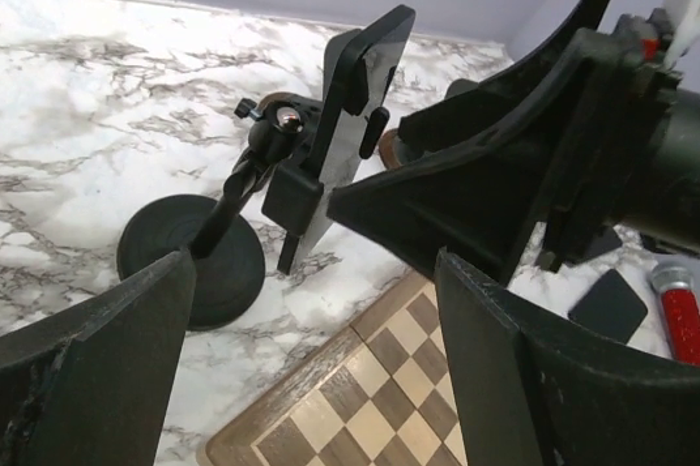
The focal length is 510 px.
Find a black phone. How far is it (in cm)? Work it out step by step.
Pixel: (611, 310)
Opposite edges: (589, 291), (634, 333)
Span in pixels = sqrt((634 - 589)**2 + (333 - 291)**2) = 62 px
Actual span ~ 7.3 cm
Distance = focal length * actual span / span in pixels = 510 * 7.3 / 62 = 60.0 cm
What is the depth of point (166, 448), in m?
0.320
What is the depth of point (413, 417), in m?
0.388
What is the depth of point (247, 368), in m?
0.374
